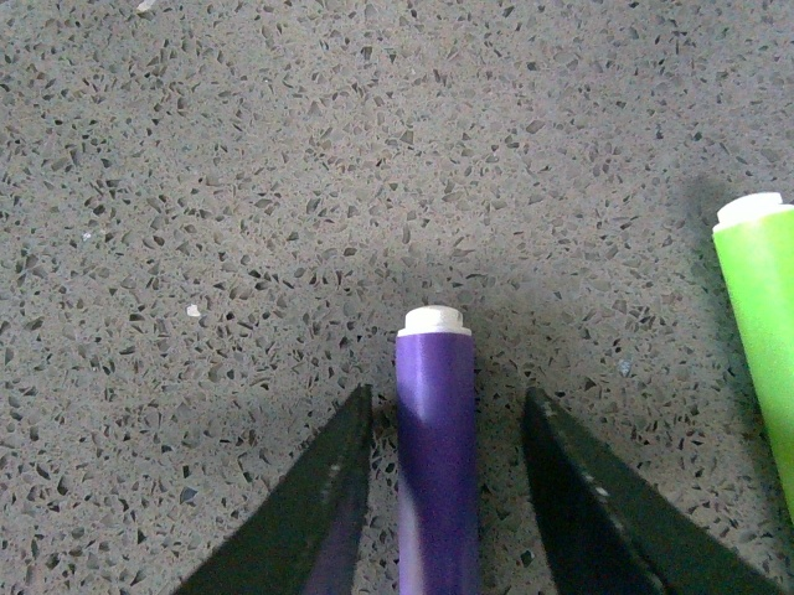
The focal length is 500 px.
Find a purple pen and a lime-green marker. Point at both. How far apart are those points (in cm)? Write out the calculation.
Purple pen: pixel (434, 341), depth ≈ 9.7 cm
Lime-green marker: pixel (753, 234), depth ≈ 10.4 cm
Offset across the image ≈ 7.2 cm
Depth offset = 10.4 - 9.7 = 0.7 cm
Distance = √(offset across the image² + depth offset²) = √(7.2² + 0.7²) = 7.2 cm
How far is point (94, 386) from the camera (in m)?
0.111
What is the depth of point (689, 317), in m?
0.114
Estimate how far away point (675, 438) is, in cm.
10.8
